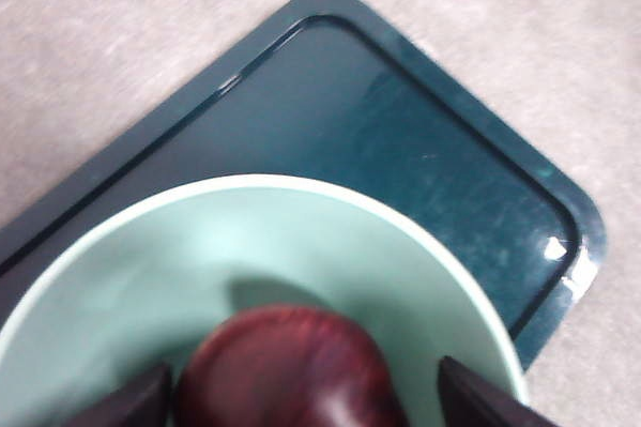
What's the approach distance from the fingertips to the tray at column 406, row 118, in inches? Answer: 4.0 in
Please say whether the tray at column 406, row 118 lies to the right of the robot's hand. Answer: yes
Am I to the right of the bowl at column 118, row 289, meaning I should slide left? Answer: yes
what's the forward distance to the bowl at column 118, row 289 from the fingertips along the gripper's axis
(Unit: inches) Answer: 0.6 in
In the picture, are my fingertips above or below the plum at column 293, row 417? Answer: above
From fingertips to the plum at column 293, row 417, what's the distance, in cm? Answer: 2.3 cm
